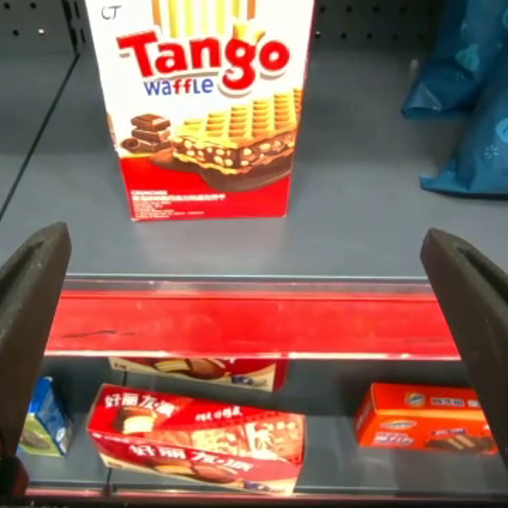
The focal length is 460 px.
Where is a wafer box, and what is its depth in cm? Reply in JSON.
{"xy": [411, 416], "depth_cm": 50.8}
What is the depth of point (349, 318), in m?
0.25
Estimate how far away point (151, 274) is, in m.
0.25
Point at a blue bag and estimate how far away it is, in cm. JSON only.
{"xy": [477, 44], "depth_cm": 31.0}
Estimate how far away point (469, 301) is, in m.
0.10
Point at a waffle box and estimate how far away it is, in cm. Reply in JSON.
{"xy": [201, 58], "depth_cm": 20.4}
